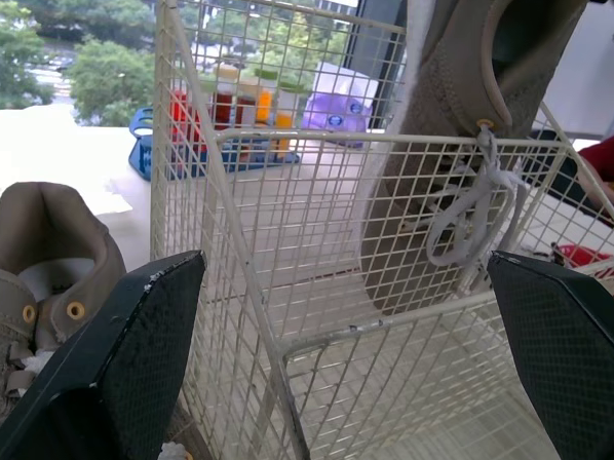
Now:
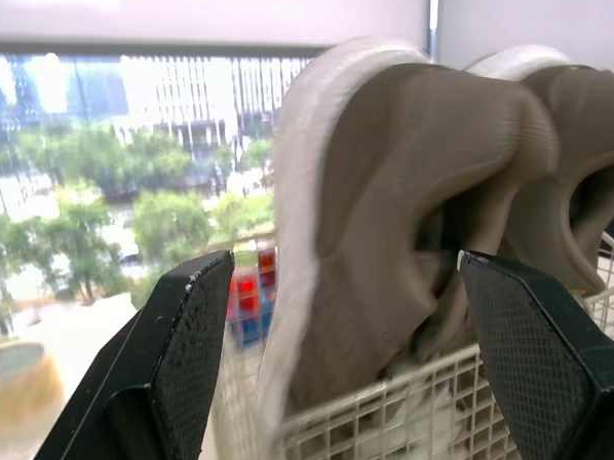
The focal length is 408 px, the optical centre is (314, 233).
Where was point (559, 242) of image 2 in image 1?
[481, 62]
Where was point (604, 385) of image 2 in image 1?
on the gripper
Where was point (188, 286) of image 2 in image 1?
on the gripper
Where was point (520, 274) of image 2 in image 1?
on the gripper
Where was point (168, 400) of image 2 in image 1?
on the gripper
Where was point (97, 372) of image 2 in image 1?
on the gripper
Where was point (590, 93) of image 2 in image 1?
out of view
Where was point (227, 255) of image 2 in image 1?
on the gripper
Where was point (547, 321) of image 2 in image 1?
on the gripper
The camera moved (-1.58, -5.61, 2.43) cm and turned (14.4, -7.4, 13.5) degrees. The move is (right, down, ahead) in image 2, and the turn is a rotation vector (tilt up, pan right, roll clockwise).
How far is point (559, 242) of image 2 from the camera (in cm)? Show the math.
In image 1: (481, 62)
Lens distortion: small
Without the rotation = (481, 62) rotated by (-14.4, 7.4, -13.5) degrees = (496, 128)
Parallax in y = 128 - 242 = -114 px
Pixels from centre = 128 - 233 = -105 px
Depth = (focal length * move down - pixels from centre * move ahead) / parallax = (408 * (-5.61) - (-105) * 2.43) / (-114) = (-2288.88 - (-255.15)) / (-114) = -2033.73 / (-114) = 17.8 cm
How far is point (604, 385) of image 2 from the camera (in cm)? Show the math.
In image 1: it moves with the camera, so can't triangulate
Depth ~ 5.7 cm
